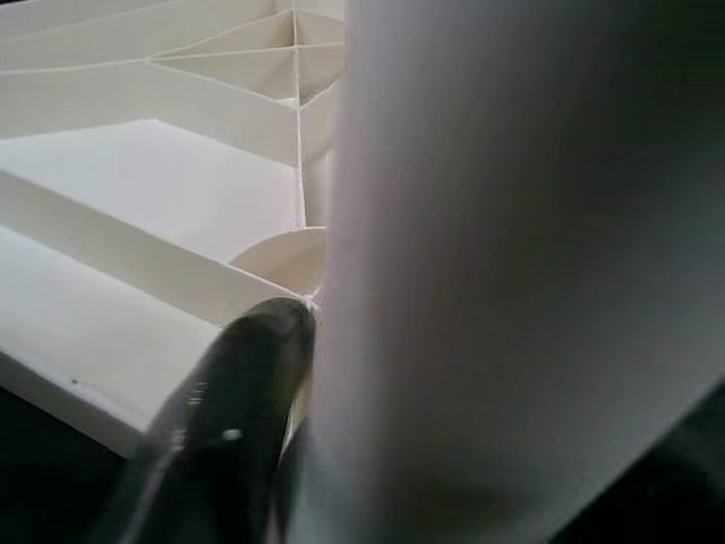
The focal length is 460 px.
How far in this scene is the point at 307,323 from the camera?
0.250 feet

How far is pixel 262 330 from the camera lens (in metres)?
0.07

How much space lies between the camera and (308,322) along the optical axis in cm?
7.6

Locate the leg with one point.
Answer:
(510, 261)

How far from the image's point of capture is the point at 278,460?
0.07m
